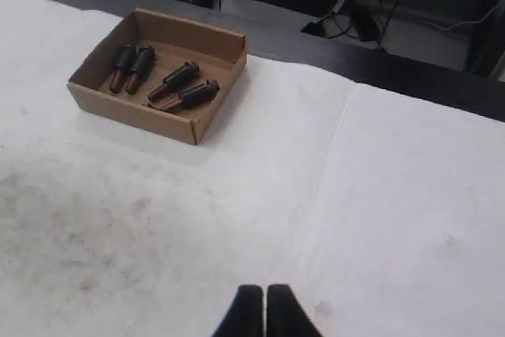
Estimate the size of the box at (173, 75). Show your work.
Real size ~ 16.8 cm
Edges: (92, 50), (229, 93)
Size in the image = sqrt((229 - 92)**2 + (93 - 50)**2) = 144 px
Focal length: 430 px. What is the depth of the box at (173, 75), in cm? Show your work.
Depth = focal length * real size / size in the image = 430 * 16.8 / 144 = 50.2 cm
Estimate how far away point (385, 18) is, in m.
1.844
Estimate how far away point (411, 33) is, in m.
1.791
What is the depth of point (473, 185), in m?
0.462
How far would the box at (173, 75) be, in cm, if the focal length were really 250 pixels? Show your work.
Depth = focal length * real size / size in the image = 250 * 16.8 / 144 = 29.2 cm
